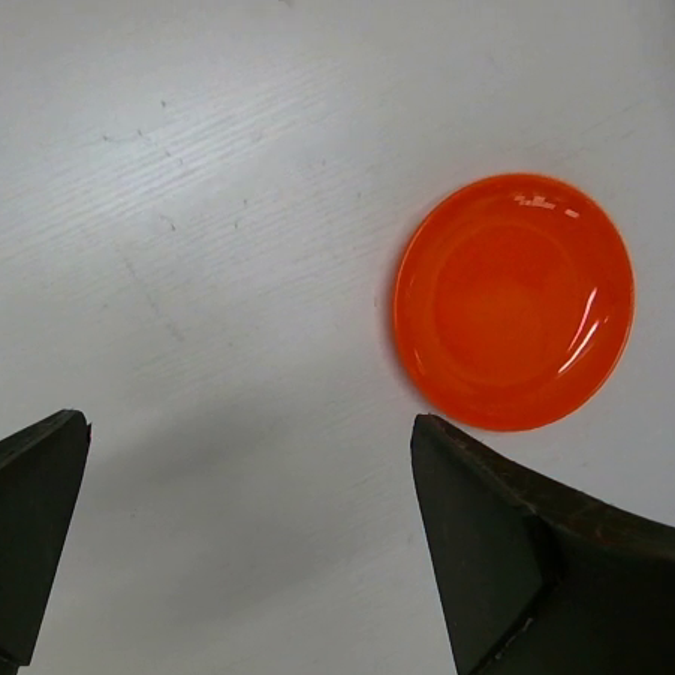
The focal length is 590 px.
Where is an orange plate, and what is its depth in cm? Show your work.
Pixel: (512, 310)
Edge pixels: (473, 424), (554, 179)
Size in the image = √((554 - 473)² + (424 - 179)²) = 258 px
Physical size ≈ 15.1 cm
Distance = focal length × physical size / size in the image = 590 × 15.1 / 258 = 34.5 cm
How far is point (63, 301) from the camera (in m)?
0.327
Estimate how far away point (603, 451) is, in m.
0.379
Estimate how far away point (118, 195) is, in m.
0.324
